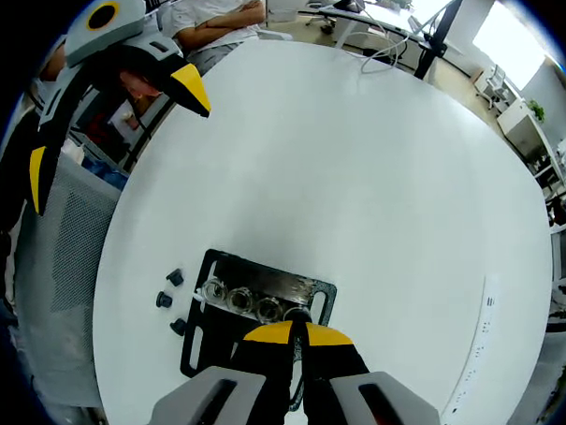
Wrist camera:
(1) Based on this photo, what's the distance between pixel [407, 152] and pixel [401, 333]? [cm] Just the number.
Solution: 24.4
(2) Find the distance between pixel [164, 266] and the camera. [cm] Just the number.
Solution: 19.4
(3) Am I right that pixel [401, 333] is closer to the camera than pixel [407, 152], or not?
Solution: yes
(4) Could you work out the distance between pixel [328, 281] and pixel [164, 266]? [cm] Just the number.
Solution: 18.4
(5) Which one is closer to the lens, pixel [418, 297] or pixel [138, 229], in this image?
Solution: pixel [418, 297]
